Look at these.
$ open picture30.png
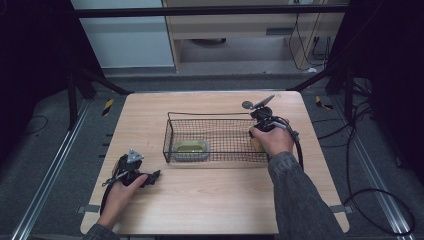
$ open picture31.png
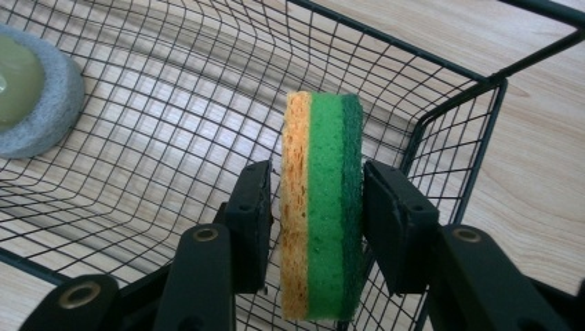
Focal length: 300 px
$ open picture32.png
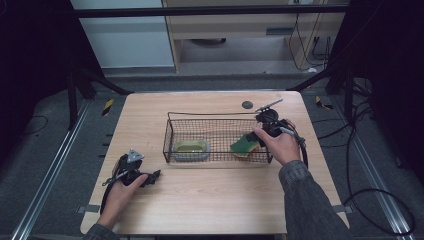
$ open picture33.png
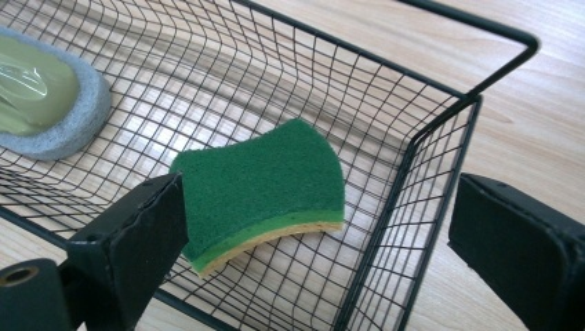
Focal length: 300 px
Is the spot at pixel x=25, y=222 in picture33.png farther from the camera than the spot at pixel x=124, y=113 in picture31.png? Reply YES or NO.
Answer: NO
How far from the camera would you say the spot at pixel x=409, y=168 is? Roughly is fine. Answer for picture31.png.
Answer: 194 mm
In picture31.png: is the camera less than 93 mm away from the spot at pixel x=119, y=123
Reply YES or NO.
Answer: NO
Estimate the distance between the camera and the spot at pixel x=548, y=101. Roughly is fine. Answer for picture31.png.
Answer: 204 mm
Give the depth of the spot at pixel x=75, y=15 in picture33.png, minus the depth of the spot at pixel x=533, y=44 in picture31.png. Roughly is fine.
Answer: 37 mm
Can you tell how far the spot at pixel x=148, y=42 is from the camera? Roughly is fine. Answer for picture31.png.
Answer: 208 mm
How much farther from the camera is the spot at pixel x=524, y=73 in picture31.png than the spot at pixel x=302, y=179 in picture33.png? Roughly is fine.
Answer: 39 mm
